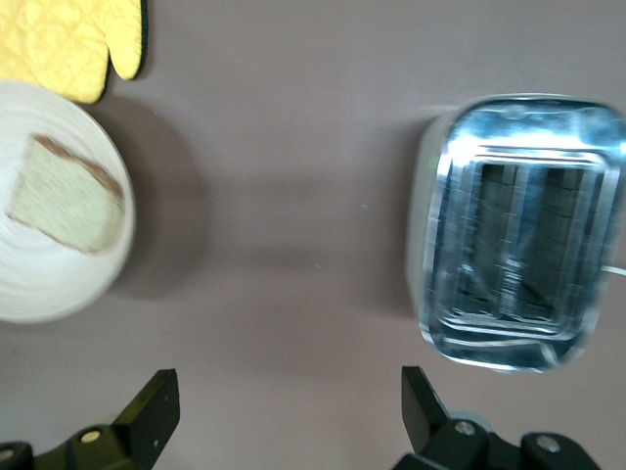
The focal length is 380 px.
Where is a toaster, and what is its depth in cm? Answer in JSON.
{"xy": [518, 181], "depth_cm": 32.1}
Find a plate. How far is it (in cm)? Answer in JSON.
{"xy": [49, 279], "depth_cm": 55.9}
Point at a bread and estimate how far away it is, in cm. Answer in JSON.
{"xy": [66, 196], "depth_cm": 53.5}
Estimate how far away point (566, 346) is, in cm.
34.2
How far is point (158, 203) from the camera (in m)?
0.558
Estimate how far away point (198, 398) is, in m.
0.627
